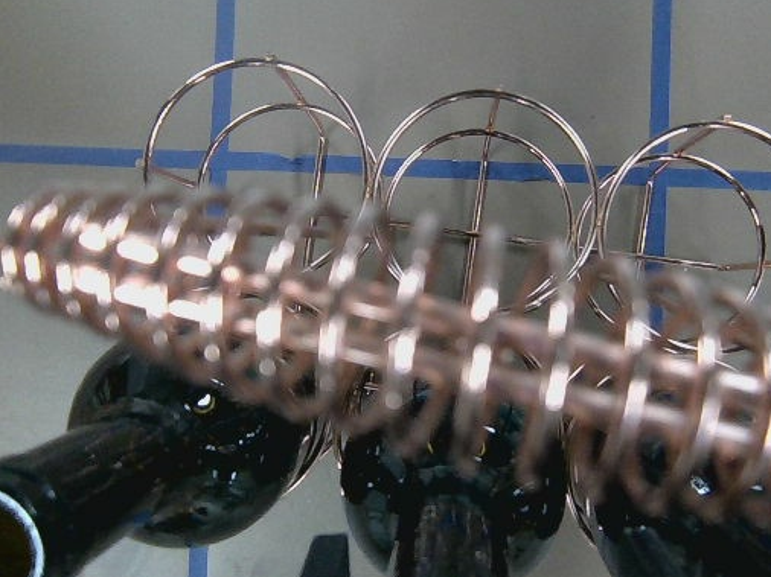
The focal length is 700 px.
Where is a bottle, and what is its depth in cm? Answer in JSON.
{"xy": [454, 535], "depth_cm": 15.0}
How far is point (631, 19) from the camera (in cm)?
37.3
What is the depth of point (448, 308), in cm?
12.8
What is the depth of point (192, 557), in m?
0.379
